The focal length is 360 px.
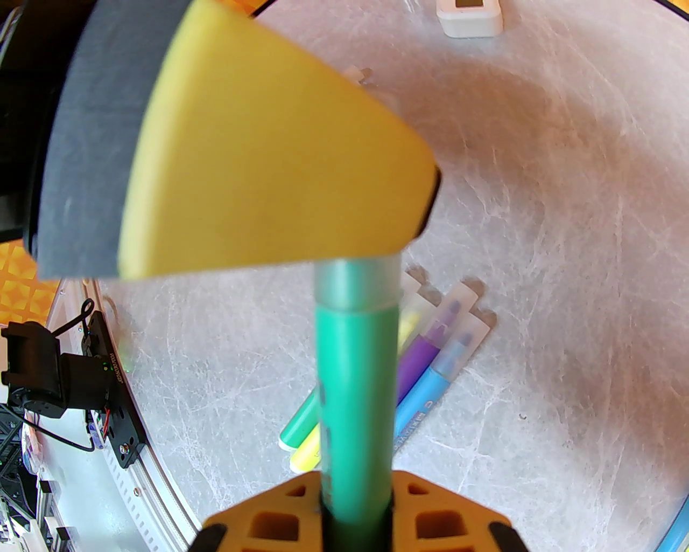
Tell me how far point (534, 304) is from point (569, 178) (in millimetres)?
83

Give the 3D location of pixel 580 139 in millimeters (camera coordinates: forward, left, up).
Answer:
(177, -149, 100)

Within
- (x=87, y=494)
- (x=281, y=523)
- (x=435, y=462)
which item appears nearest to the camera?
(x=281, y=523)

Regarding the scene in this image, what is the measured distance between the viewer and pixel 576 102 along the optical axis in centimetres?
18.1

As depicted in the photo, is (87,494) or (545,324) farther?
(87,494)

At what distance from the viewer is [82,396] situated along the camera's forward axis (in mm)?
286

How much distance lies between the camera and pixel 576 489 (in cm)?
14.1

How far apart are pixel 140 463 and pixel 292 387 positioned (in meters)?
0.217

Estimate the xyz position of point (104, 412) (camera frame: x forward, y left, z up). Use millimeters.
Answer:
(319, 277, -131)

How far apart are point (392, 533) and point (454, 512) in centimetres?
1.5

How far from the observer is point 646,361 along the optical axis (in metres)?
0.139

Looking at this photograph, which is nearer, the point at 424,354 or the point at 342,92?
the point at 342,92

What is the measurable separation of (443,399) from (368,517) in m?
0.133

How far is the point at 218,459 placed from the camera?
247 millimetres

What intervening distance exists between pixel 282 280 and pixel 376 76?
0.186 m

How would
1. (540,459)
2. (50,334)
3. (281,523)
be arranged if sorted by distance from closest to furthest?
(281,523), (540,459), (50,334)

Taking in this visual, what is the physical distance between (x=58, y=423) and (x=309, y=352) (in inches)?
20.94

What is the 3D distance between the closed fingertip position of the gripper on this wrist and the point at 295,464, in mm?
130

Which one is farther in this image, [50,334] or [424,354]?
[50,334]

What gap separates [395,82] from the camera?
25.0cm

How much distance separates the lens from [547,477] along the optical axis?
0.151m

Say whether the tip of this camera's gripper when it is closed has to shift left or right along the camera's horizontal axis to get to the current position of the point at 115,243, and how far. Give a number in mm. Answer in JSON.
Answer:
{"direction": "left", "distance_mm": 30}

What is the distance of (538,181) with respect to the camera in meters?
0.187

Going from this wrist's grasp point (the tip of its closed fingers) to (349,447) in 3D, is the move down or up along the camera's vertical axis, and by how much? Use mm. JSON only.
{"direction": "up", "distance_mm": 22}

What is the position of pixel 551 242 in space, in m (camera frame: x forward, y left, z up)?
(0.178, -0.114, 0.030)

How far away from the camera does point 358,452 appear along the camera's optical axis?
0.198 ft

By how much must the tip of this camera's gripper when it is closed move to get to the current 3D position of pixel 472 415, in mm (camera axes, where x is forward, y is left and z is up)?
(89, -65, -15)
